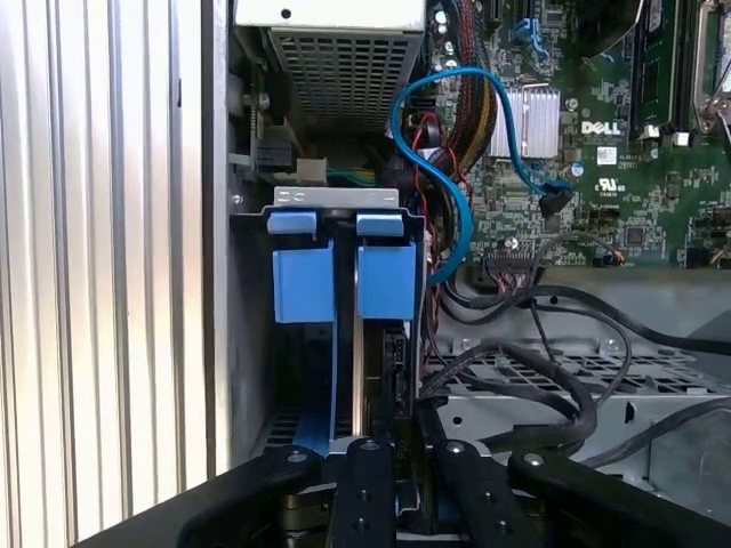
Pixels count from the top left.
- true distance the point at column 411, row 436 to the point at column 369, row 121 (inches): 7.1
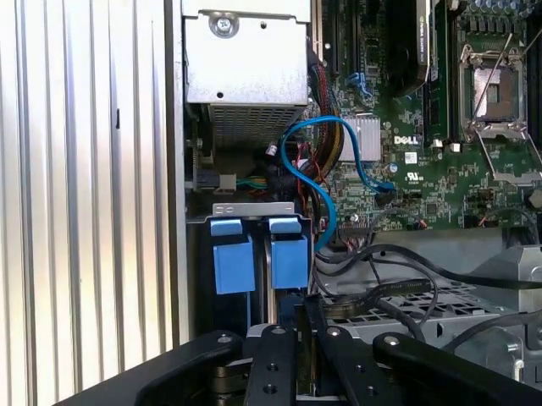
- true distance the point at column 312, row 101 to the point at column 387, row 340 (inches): 8.3
